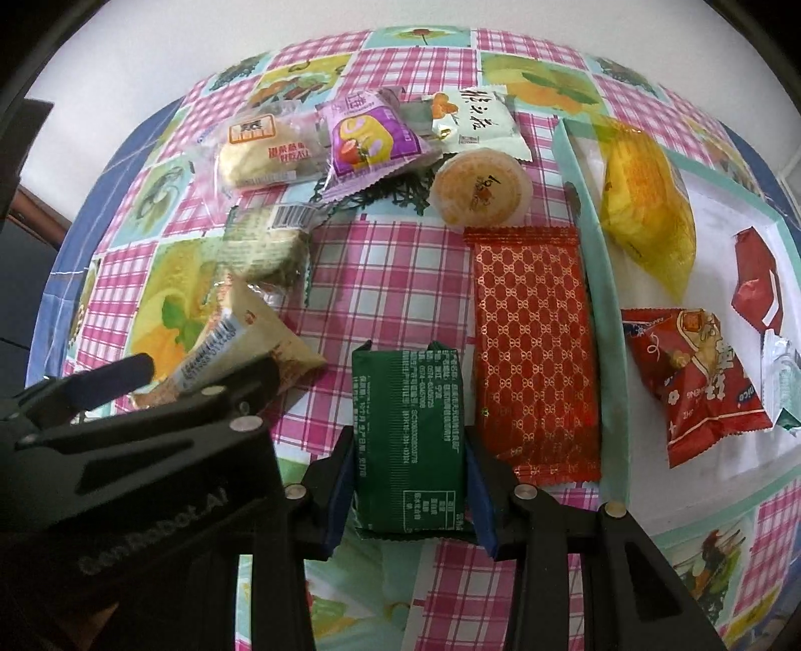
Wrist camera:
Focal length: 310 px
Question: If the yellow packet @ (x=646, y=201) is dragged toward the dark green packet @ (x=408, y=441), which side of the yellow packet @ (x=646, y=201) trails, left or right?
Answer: right

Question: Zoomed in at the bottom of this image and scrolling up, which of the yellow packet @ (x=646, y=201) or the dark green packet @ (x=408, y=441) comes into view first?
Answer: the dark green packet

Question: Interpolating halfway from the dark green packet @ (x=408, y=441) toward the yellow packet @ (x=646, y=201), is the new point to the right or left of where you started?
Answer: right

